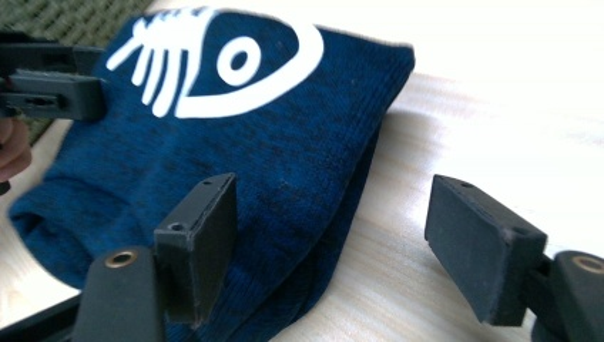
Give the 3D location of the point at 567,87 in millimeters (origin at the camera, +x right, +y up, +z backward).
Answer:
(105, 33, -121)

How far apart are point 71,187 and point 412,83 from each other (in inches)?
7.12

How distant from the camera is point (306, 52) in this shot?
0.392ft

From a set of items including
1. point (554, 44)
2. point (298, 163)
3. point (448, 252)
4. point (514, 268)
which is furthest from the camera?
point (554, 44)

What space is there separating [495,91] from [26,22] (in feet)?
1.197

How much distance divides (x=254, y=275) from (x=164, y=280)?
3.2cm

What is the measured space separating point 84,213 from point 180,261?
119 millimetres

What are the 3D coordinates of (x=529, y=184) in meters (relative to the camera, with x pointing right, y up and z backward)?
(0.083, -0.005, -0.113)

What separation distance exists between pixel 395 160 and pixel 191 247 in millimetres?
102

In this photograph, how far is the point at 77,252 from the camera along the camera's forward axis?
158 mm

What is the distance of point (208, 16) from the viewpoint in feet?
0.466

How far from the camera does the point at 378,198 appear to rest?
0.135m

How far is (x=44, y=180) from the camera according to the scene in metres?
0.172

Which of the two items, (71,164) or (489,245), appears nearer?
(489,245)

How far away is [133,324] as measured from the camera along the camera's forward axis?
0.047m

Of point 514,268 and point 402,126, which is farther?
point 402,126

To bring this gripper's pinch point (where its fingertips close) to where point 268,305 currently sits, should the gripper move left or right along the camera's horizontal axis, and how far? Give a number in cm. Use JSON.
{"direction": "left", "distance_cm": 2.1}

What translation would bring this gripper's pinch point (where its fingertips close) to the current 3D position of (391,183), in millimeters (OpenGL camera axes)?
(30, 1, -23)

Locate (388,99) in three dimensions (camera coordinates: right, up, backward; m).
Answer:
(0.030, 0.025, -0.108)

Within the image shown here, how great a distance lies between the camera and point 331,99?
0.109 m

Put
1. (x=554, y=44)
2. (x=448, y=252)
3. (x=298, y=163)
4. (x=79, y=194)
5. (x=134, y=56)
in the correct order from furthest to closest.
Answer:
(x=134, y=56), (x=79, y=194), (x=554, y=44), (x=298, y=163), (x=448, y=252)

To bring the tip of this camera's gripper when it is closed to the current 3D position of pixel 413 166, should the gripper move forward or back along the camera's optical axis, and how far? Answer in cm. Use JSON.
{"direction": "forward", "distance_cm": 2.2}

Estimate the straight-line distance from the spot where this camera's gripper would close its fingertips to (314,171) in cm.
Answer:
1.3

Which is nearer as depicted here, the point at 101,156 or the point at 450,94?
the point at 450,94

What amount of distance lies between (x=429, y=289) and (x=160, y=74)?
0.161m

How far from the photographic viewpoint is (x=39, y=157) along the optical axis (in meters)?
0.292

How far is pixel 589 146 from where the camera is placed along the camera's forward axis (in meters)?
0.110
